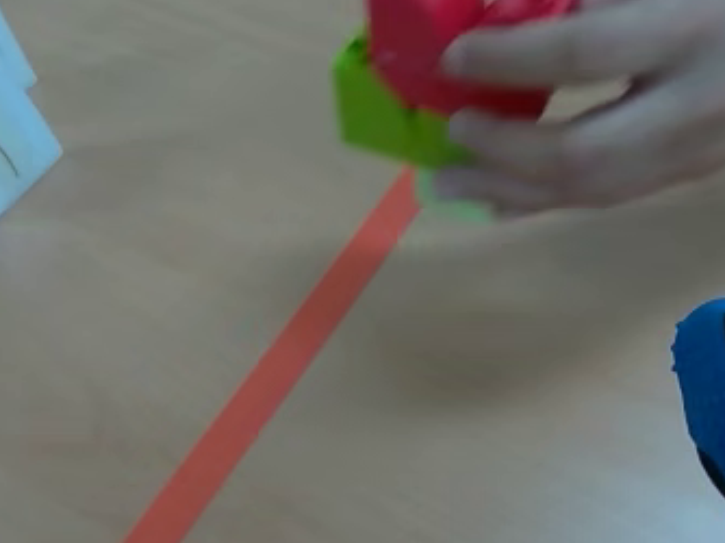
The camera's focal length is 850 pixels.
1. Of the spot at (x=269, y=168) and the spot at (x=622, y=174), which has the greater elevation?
the spot at (x=622, y=174)
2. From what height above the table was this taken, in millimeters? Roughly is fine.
308 millimetres
